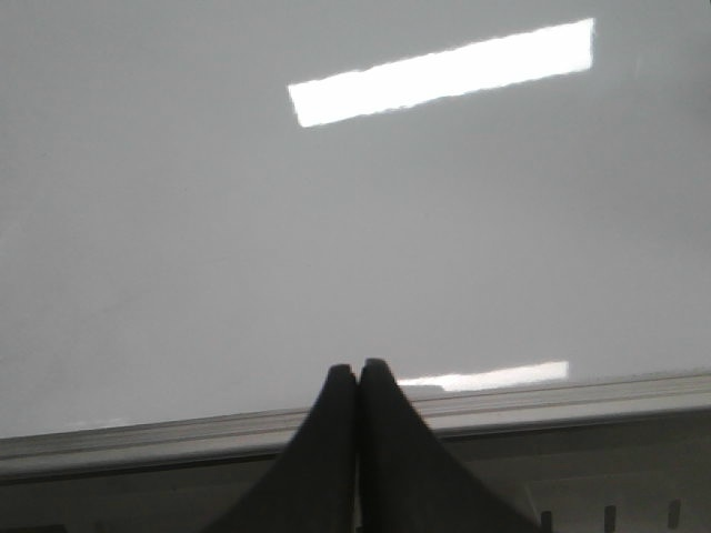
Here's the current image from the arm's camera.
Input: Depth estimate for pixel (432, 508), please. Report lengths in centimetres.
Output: roughly 6.6 centimetres
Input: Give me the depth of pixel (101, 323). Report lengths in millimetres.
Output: roughly 315 millimetres
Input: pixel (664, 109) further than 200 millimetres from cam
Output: yes
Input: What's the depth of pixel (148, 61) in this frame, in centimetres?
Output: roughly 35.2 centimetres
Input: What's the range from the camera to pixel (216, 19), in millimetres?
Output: roughly 352 millimetres
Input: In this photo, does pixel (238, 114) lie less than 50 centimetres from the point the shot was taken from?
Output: yes
